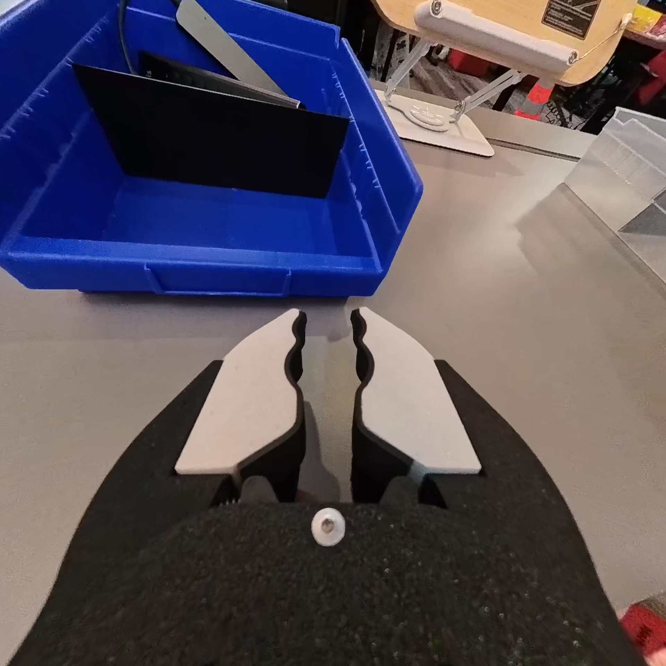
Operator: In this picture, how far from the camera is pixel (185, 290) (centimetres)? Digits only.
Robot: 17.2
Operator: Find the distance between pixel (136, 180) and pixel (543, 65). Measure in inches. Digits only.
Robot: 19.2
